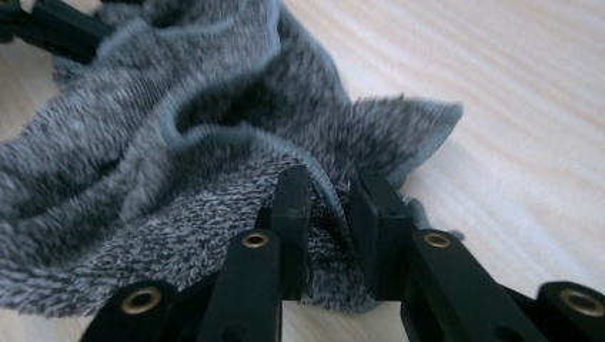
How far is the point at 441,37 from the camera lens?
157mm

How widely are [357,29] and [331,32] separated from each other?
0.044 ft

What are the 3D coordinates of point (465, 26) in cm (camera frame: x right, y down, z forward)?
(8.4, -7.4, 15.9)

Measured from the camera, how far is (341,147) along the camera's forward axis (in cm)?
11.1

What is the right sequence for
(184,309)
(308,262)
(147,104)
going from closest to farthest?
(184,309) → (308,262) → (147,104)

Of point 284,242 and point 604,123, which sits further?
point 604,123

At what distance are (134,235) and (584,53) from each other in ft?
0.687

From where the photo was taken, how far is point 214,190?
108mm

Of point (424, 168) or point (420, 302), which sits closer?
point (420, 302)

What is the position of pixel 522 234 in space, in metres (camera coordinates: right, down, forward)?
(0.086, 0.025, 0.119)

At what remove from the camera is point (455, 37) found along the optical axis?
156 millimetres

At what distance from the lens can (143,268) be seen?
0.095 metres

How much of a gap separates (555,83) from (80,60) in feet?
0.693

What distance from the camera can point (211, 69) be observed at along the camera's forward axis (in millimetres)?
124

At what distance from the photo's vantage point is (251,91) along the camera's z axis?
13.3 cm

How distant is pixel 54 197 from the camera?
0.106 meters

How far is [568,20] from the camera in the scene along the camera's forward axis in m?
0.155

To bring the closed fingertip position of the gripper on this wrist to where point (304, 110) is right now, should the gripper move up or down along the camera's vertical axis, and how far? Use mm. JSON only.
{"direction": "up", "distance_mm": 32}

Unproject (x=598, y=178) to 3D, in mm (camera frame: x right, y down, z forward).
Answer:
(121, 3, 125)

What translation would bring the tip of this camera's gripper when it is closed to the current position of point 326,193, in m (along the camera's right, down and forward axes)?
(-0.001, 0.001, -0.012)

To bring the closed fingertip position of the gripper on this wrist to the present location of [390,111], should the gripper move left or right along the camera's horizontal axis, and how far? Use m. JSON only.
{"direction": "right", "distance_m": 0.020}

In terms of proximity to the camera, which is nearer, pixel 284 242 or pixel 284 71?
pixel 284 242

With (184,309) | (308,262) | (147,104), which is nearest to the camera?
(184,309)

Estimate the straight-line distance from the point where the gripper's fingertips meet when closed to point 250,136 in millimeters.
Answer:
35

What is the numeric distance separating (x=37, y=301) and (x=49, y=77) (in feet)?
0.424

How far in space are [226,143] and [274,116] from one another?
2.9cm

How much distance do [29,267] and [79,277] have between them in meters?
0.016
